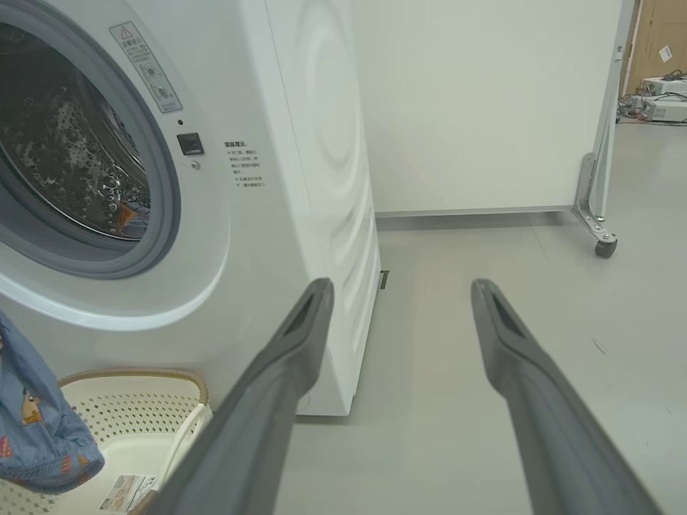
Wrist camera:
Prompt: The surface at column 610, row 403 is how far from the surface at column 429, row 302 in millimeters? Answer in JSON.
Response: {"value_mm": 394}

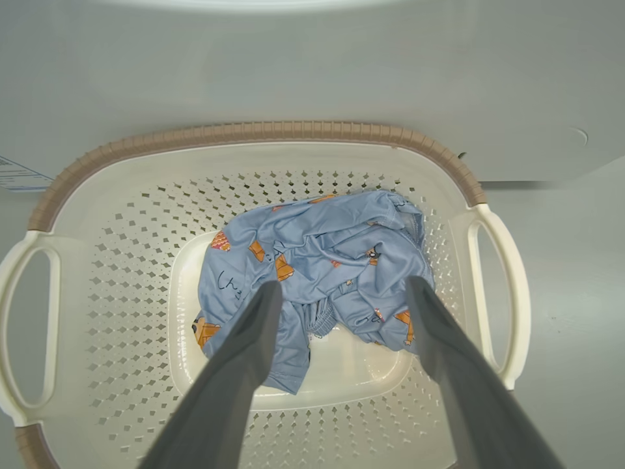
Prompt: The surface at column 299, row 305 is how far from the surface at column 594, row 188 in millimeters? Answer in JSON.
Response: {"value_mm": 366}

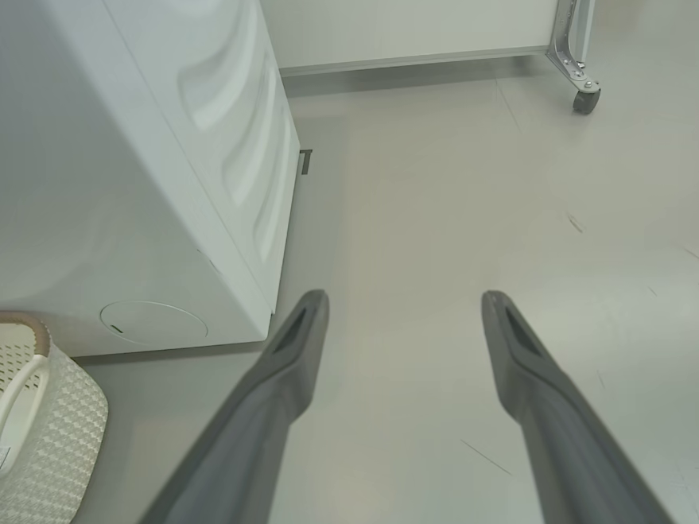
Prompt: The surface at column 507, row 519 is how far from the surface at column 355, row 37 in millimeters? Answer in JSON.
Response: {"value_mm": 860}

